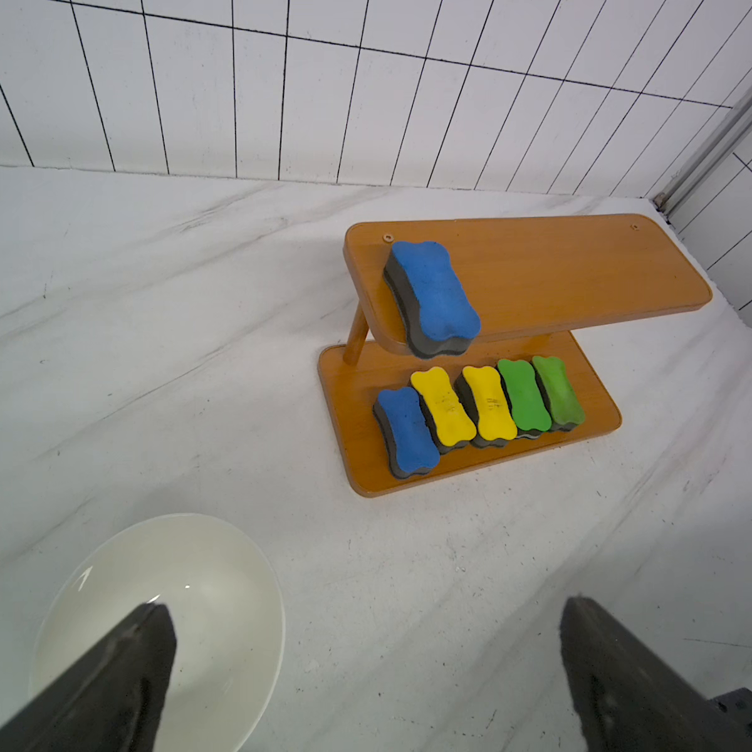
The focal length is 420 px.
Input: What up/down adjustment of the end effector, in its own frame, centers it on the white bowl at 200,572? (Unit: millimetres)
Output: 134 mm down
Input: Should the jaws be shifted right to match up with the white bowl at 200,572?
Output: no
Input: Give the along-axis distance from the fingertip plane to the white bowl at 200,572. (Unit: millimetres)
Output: approximately 123 mm
